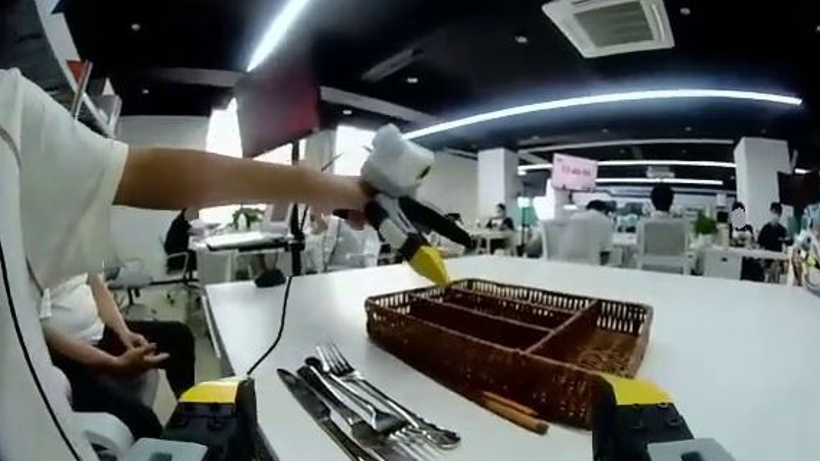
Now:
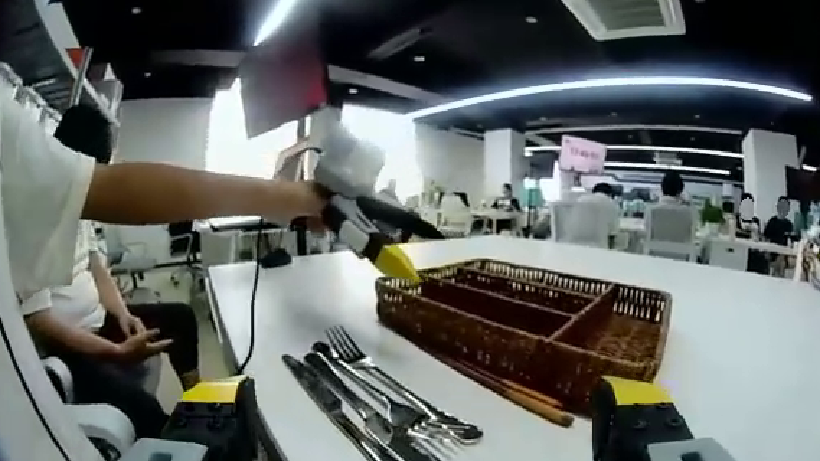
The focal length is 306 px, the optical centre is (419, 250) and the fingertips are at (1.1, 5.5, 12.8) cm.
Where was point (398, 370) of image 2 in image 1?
[384, 383]
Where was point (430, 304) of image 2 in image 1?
[416, 322]
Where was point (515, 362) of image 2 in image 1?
[494, 374]
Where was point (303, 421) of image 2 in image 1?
[295, 429]
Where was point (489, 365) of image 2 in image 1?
[470, 377]
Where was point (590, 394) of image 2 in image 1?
[565, 402]
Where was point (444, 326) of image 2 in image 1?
[429, 342]
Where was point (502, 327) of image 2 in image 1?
[482, 342]
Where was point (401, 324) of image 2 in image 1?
[389, 341]
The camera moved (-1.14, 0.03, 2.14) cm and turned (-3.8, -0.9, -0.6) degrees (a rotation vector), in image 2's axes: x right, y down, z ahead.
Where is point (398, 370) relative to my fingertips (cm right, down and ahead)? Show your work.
In image 1: (384, 383)
Lens distortion: too large to triangulate
Depth by eye ≈ 27.5 cm
Right of the camera ≈ -2.0 cm
Down from the camera ≈ 11.5 cm
Offset = (right, down, depth) − fingertips = (-2.0, 11.5, 27.5) − (1.1, 5.5, 12.8) = (-3.1, 6.0, 14.7) cm
Between the fingers? no
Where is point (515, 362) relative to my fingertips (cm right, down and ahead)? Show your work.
In image 1: (494, 374)
Lens distortion: too large to triangulate
Depth by eye ≈ 24.8 cm
Right of the camera ≈ 8.4 cm
Down from the camera ≈ 9.9 cm
Offset = (right, down, depth) − fingertips = (8.4, 9.9, 24.8) − (1.1, 5.5, 12.8) = (7.3, 4.4, 12.0) cm
Between the fingers? no
